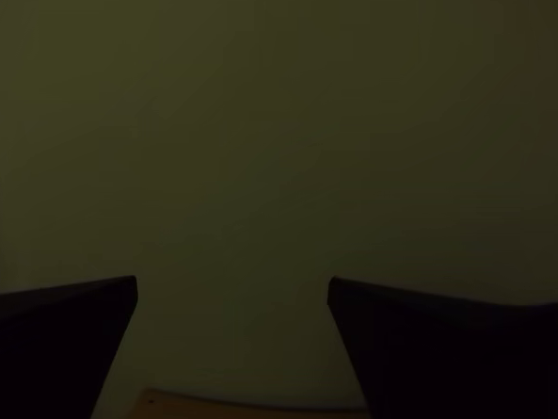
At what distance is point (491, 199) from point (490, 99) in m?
0.147

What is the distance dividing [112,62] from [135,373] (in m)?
0.512

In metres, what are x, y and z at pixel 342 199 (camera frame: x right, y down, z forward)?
(0.082, -0.013, 0.419)

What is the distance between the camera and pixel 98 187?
416 millimetres

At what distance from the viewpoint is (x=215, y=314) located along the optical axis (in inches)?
17.91

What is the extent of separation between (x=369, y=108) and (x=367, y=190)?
106 millimetres

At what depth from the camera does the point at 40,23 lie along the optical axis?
356 mm

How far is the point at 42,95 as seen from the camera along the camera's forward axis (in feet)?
1.261

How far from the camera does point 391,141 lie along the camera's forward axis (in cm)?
40.3

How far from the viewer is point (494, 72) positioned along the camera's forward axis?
377 millimetres

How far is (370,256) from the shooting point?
436 mm

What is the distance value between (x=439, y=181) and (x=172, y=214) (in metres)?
0.371

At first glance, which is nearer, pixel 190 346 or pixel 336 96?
pixel 336 96

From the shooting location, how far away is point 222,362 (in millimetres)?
472

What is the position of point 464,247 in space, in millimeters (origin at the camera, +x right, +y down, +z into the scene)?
(282, 57, 432)

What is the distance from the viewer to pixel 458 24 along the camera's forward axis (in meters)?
0.364

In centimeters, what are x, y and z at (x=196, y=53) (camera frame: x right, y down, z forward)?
(-10.2, -20.4, 37.8)

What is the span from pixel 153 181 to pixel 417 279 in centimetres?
39.9

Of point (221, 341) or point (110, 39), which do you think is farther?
point (221, 341)

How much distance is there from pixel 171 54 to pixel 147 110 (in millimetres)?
84

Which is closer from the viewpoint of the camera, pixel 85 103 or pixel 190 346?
pixel 85 103
